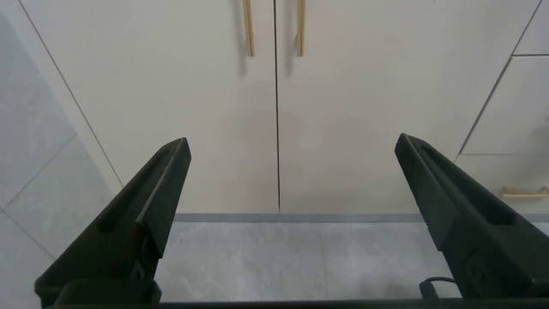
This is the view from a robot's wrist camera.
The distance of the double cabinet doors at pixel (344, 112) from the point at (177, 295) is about 583 millimeters.
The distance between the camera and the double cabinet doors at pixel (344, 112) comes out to 539 millimeters.
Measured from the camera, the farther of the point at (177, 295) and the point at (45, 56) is the point at (177, 295).
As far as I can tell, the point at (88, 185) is 599 millimeters from the camera.
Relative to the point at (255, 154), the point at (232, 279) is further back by 101 millimeters.
